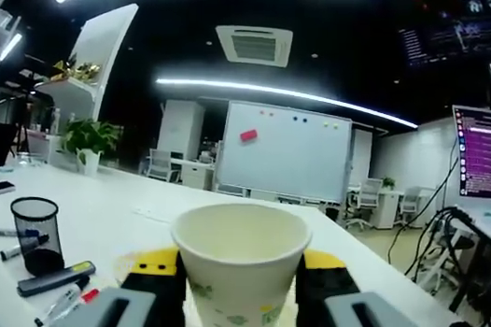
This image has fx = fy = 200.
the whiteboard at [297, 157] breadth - 58.7 centimeters
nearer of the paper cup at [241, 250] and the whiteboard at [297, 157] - the paper cup
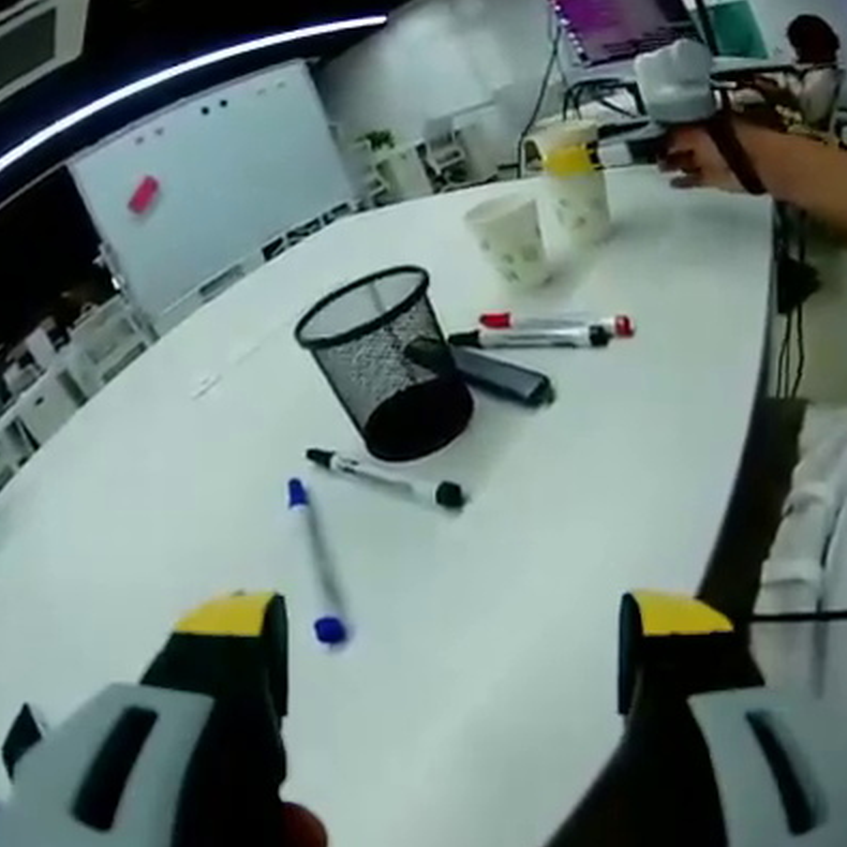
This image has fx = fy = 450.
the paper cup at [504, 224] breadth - 5.8 centimeters
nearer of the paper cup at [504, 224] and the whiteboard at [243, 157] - the paper cup
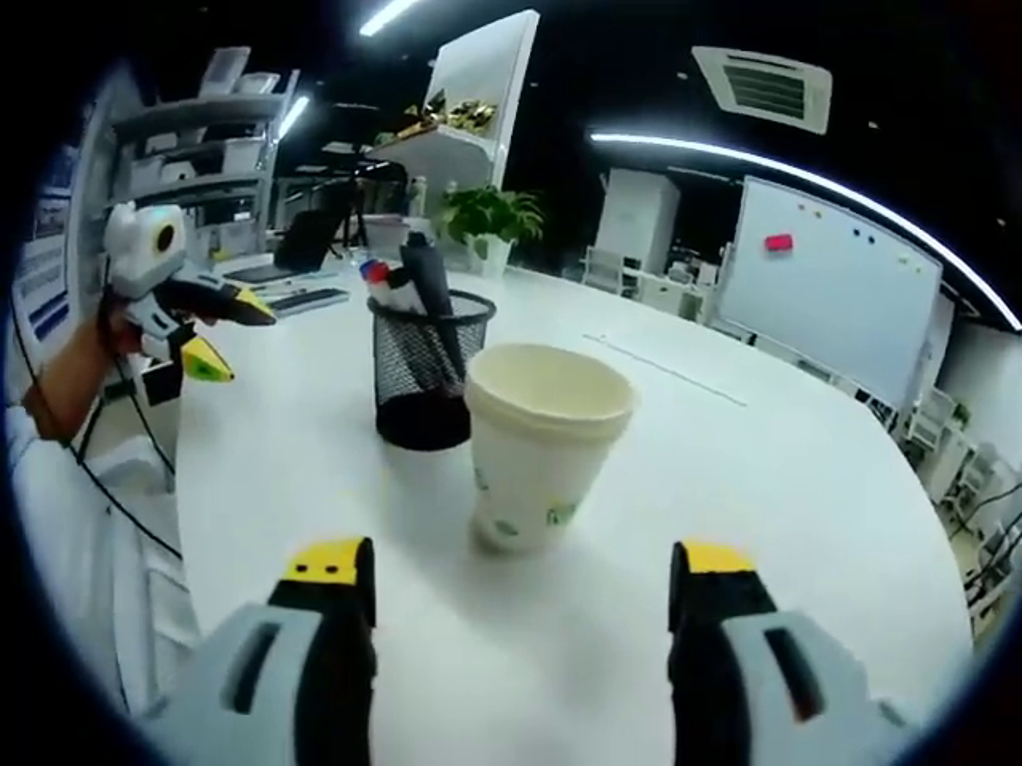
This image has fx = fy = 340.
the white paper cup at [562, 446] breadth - 5.7 centimeters
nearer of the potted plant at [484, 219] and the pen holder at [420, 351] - the pen holder
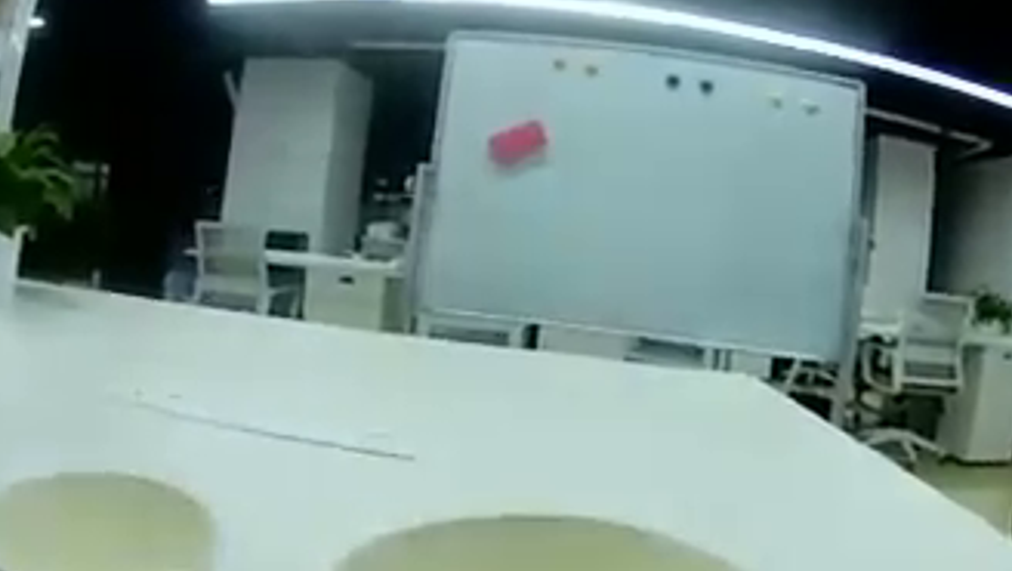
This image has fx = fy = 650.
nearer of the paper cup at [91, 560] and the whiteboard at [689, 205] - the paper cup
